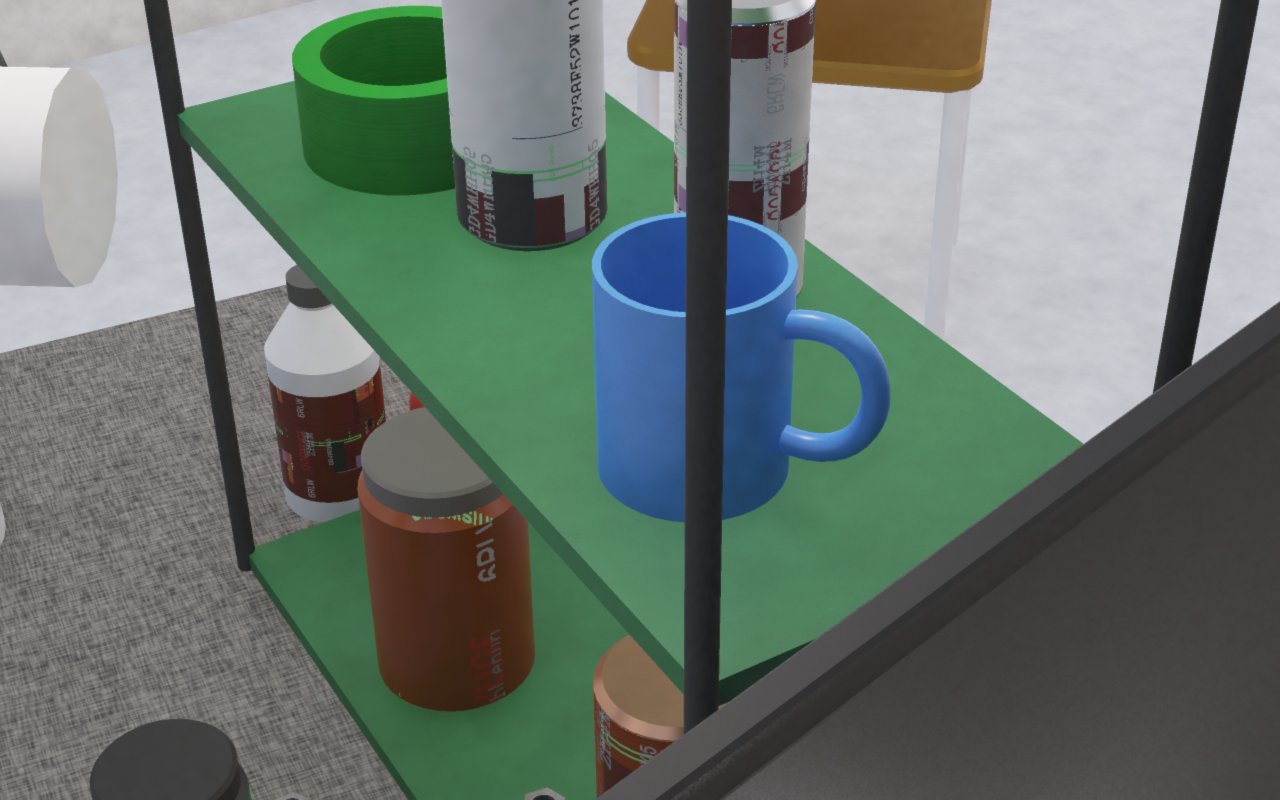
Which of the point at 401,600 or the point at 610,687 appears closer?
the point at 610,687

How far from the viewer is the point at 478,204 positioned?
81.3 cm

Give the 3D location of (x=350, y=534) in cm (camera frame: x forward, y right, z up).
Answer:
(110.6, -16.7, -7.8)

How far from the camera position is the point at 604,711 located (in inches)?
32.83

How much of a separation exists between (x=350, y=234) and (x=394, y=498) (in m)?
0.140

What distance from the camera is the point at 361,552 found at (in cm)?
109.2

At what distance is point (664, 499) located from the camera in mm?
664

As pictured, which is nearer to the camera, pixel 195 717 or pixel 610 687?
pixel 610 687

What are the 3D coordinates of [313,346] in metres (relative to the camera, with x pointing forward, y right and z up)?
(1.072, -0.183, 0.030)

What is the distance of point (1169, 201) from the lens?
116.77 inches

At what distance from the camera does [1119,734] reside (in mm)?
410

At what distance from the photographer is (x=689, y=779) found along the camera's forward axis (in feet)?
0.943

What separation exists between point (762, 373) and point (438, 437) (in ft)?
1.085

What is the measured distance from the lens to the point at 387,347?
30.08 inches

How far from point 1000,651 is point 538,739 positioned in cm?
64.4

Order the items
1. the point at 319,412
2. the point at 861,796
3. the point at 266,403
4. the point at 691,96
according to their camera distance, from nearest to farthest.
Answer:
the point at 861,796 → the point at 691,96 → the point at 319,412 → the point at 266,403

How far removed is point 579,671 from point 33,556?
0.339m

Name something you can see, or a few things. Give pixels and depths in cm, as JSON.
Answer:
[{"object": "mug", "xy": [753, 368], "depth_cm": 63.8}, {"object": "bottle", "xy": [321, 401], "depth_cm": 108.3}]
